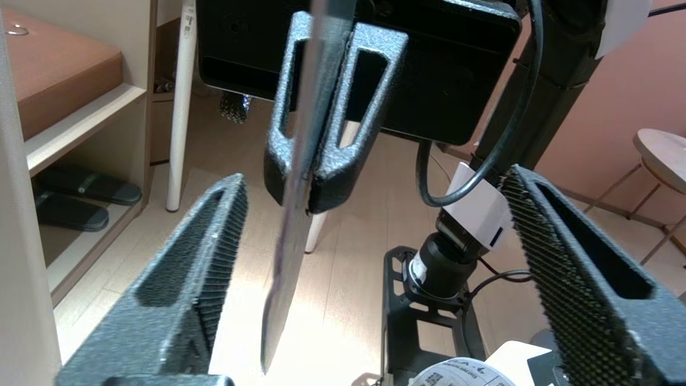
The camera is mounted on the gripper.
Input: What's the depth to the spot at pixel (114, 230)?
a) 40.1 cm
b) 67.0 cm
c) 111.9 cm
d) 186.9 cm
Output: c) 111.9 cm
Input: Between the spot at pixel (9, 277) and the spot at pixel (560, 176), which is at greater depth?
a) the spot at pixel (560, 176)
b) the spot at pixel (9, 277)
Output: a) the spot at pixel (560, 176)
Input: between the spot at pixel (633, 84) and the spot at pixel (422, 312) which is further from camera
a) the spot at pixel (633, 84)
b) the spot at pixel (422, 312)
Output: a) the spot at pixel (633, 84)
